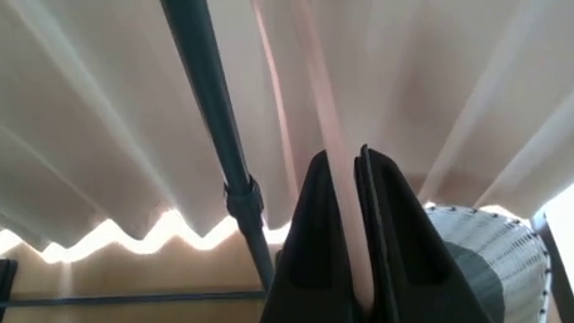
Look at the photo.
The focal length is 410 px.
Of the two, point column 106, row 199 and point column 59, row 81, the one nearest the camera is point column 59, row 81.
Of point column 10, row 246 and point column 25, row 18, the one farther from the camera is point column 10, row 246.
Of point column 234, row 5 and point column 42, row 257, the more distant from the viewpoint is point column 42, row 257.
The scene depth at point column 558, row 239 is 1.03 m.
Taking depth into account, point column 59, row 81 and point column 558, row 239 are 1.18 m apart.
